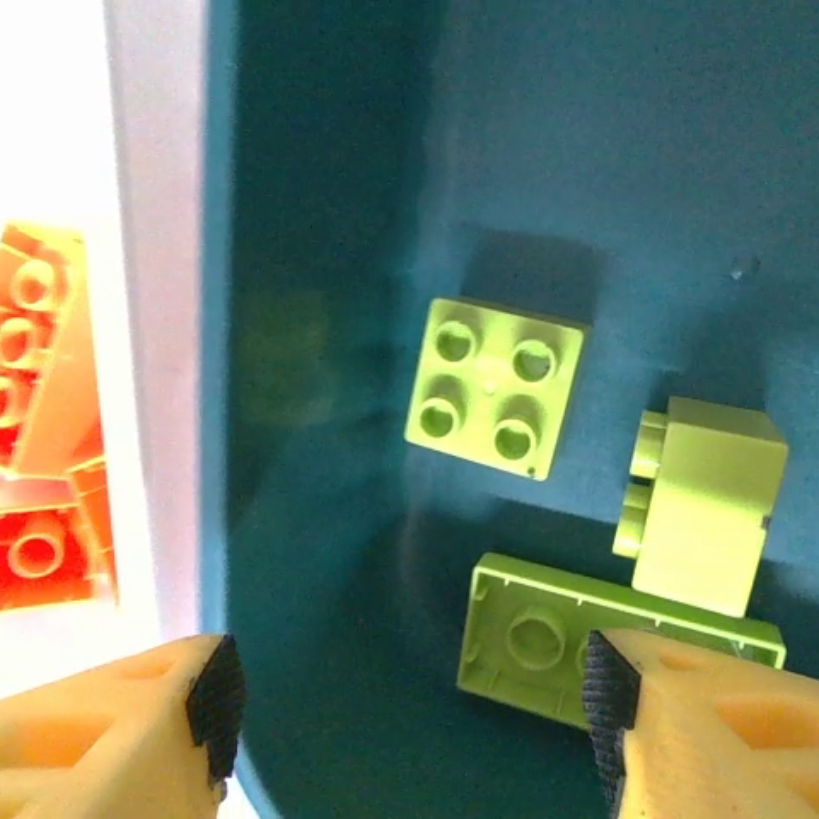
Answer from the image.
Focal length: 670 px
Is the lime green legos located at column 495, row 388 positioned on the right or on the left of the teal tub located at column 299, row 205, as seen in the image? Format: JSON -> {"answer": "right"}
which way do i move the gripper sideways to get away from the dark teal container located at column 350, row 205? Format: JSON -> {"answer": "right"}
To drag the teal tub located at column 299, row 205 across to the lime green legos located at column 495, row 388, does it go up or down in the image? Format: JSON -> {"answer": "down"}
